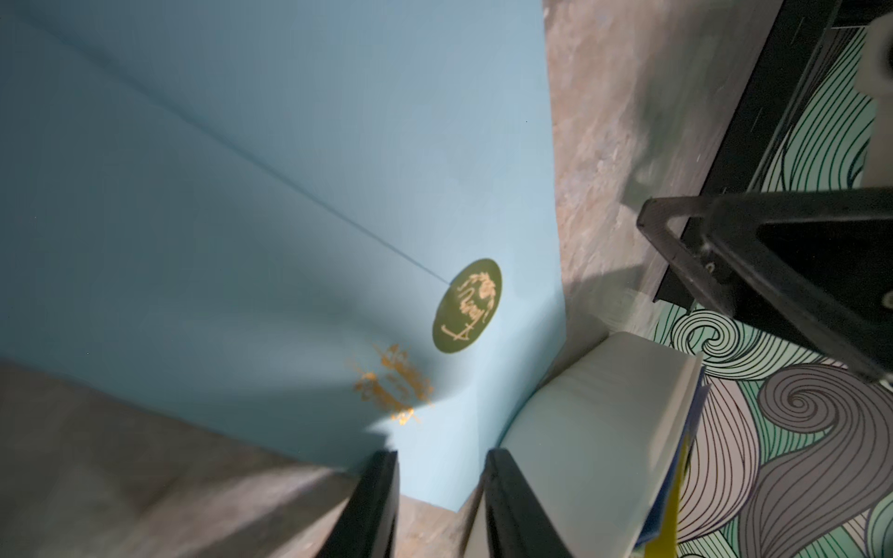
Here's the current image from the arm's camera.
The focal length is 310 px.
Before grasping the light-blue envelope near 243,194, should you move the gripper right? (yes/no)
No

